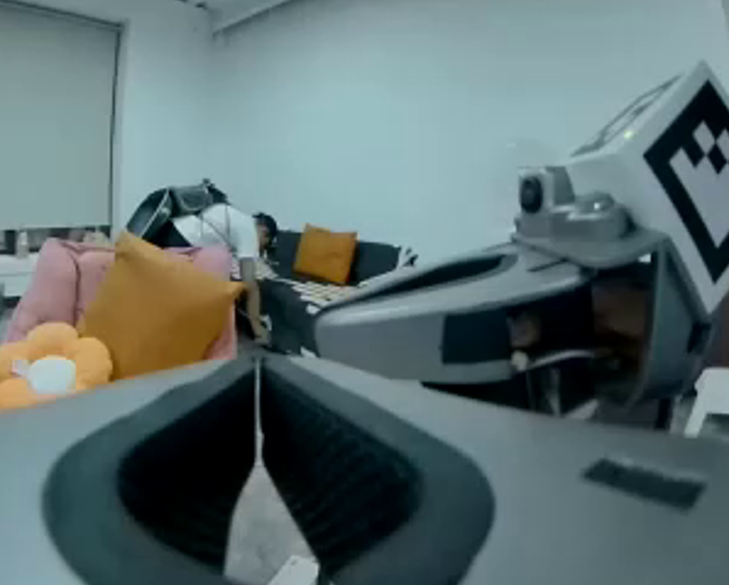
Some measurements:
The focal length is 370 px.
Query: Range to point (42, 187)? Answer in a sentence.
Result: The estimated depth of point (42, 187) from the camera is 2.15 metres.
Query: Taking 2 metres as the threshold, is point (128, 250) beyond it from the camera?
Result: No.
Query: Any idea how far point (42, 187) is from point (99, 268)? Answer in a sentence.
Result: Point (42, 187) and point (99, 268) sit about 2.22 metres from each other.
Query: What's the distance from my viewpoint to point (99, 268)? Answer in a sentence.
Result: The depth of point (99, 268) is 0.96 metres.
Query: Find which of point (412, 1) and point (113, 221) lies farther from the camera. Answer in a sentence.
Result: Of point (412, 1) and point (113, 221), the one farther from the camera is point (113, 221).
